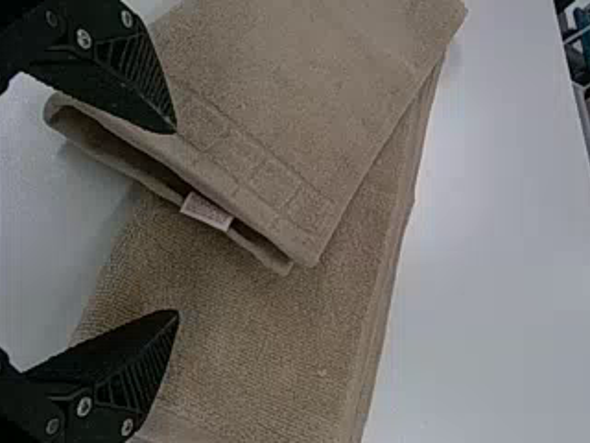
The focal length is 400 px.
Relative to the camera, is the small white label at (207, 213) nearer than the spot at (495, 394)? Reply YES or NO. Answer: YES
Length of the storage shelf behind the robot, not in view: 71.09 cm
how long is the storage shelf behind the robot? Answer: 71.09 cm
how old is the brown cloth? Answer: can't tell from a photo
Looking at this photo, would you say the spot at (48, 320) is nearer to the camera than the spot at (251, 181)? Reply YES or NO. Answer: YES
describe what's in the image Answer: A black two-finger gripper is over folded brown terry cloth with a small pale tag, lying on a white surface.
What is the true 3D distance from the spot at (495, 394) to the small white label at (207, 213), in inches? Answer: 9.6
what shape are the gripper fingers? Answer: They taper to a point, roughly like triangular wedges.
